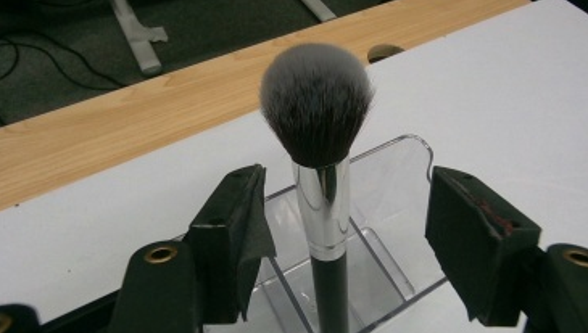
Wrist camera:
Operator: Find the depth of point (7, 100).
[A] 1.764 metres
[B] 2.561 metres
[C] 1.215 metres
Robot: C
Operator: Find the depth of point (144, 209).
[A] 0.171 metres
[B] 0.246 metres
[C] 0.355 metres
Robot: B
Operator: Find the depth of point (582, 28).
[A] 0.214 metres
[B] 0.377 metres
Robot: B
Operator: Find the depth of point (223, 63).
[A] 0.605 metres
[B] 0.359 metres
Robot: B
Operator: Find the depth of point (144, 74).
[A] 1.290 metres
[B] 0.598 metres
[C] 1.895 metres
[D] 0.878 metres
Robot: A
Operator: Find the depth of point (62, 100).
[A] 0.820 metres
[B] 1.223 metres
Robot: B
